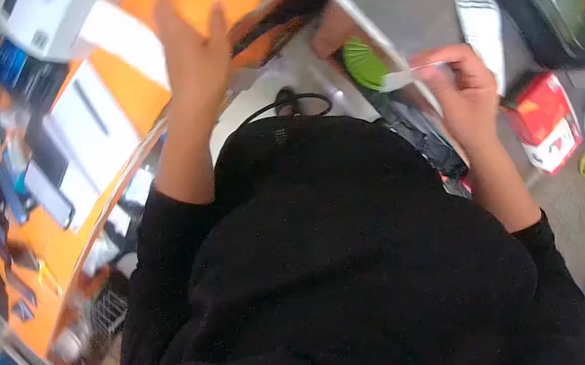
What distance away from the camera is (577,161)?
0.467 m

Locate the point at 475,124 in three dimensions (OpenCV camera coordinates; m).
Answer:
(0.172, -0.053, 0.250)

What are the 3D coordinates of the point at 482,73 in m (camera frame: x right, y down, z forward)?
(0.174, -0.100, 0.231)

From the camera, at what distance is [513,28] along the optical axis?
383mm

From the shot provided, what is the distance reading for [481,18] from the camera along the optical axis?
521mm

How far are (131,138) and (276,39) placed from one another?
738 millimetres

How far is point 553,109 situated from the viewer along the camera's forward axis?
378 millimetres

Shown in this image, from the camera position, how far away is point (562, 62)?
39.4 cm

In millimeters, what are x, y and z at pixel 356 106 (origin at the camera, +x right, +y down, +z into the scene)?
(256, -310, 1202)

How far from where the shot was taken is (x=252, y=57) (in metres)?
1.003

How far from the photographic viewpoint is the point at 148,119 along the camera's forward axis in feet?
1.488

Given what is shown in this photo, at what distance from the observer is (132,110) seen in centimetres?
44.6

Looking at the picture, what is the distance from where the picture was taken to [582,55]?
37.1 centimetres
